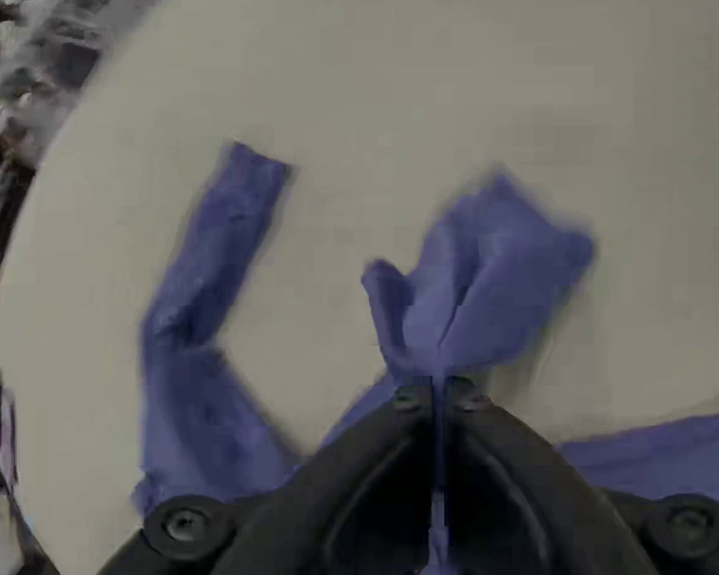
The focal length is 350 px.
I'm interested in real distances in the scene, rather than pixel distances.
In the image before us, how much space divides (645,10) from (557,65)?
0.18 meters

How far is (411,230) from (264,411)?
180 mm

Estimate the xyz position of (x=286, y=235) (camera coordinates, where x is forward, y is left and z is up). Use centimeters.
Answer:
(29.6, 6.2, 4.2)

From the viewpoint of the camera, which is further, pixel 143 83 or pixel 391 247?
pixel 143 83

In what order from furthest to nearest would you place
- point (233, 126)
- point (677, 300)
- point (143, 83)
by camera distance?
point (143, 83), point (233, 126), point (677, 300)

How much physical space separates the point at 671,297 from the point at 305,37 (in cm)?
48.2

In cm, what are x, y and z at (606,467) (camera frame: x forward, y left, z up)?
(17.1, -14.6, -12.3)

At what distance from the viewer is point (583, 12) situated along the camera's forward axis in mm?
249

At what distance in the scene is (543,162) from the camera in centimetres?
23.1

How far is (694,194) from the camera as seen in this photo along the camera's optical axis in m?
0.18

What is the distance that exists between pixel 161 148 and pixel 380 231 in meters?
0.35

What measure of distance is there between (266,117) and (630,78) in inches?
14.75

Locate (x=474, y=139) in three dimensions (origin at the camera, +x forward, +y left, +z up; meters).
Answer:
(0.257, -0.091, 0.119)

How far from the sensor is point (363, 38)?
337 millimetres

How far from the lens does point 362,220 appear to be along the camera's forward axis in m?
0.27

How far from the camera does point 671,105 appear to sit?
19.6 cm

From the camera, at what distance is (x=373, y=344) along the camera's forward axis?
0.808 ft

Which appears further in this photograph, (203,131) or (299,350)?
(203,131)

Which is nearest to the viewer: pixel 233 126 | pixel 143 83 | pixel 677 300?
pixel 677 300

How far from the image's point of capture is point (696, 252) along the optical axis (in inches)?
6.80

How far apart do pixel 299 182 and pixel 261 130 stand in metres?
0.10

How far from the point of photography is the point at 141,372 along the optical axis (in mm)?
321

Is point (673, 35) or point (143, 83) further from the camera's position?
point (143, 83)
